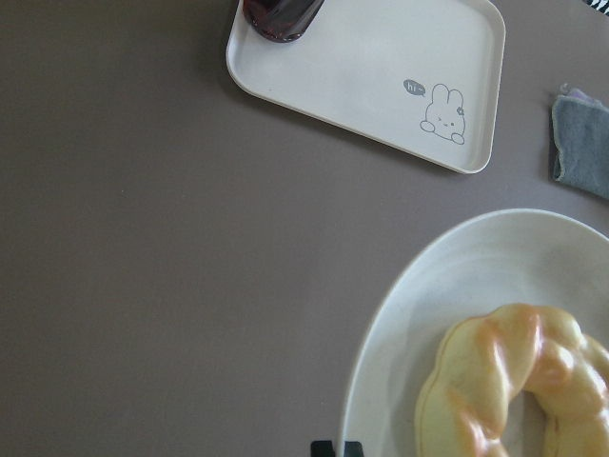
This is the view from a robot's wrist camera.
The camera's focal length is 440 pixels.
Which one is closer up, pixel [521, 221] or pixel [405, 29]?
pixel [521, 221]
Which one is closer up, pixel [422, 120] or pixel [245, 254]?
pixel [245, 254]
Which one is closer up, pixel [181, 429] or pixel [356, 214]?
pixel [181, 429]
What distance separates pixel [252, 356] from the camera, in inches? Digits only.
15.2
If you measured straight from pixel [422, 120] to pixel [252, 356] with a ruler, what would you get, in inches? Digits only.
11.9
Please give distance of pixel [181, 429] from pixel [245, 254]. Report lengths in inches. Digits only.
6.0
